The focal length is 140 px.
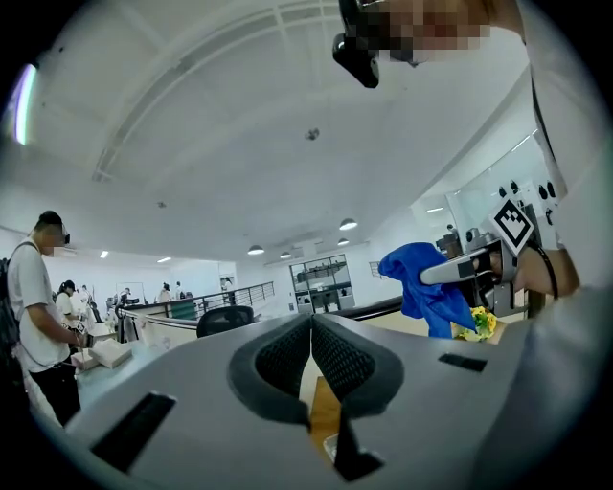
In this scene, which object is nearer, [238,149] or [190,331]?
[190,331]

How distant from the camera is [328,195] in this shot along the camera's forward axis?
3.868 metres

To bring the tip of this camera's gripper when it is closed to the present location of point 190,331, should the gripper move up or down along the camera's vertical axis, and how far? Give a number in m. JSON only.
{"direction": "down", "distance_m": 0.542}

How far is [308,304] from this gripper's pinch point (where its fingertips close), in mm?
7038

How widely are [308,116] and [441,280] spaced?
9.038 ft

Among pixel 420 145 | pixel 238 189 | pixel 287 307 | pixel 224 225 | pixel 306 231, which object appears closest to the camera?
pixel 420 145

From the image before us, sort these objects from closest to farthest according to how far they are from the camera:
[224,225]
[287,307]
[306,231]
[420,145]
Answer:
[420,145] < [224,225] < [306,231] < [287,307]

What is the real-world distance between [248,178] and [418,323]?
11.584 ft

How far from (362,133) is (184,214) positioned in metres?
4.645

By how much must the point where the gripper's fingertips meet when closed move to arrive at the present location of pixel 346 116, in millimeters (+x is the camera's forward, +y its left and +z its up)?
(1816, -612, 2209)

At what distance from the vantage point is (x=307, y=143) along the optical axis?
237.3 centimetres

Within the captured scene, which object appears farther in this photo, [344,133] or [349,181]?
[349,181]

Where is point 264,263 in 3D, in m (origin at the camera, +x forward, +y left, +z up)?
(7.296, 2.315, -1.025)

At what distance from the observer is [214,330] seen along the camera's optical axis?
0.560m

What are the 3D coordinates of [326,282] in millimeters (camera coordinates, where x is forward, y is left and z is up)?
(6627, -786, -1826)

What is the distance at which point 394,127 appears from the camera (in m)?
2.045

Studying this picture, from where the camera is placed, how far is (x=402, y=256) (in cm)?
18.3

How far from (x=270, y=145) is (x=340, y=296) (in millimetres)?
5989

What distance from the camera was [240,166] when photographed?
2.557 metres

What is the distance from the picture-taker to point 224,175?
265.5 cm

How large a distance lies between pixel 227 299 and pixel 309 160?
214.37 inches

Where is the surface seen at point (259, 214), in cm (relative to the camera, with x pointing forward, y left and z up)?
(420.3, 152.2, 88.6)

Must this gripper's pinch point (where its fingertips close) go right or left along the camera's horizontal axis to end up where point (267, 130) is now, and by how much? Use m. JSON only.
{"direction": "left", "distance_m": 0.708}

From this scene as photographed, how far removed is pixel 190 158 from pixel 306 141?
2226mm

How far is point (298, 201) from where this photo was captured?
3933 millimetres

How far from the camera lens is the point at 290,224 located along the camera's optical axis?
502.3 centimetres

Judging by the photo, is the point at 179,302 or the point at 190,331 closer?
the point at 190,331
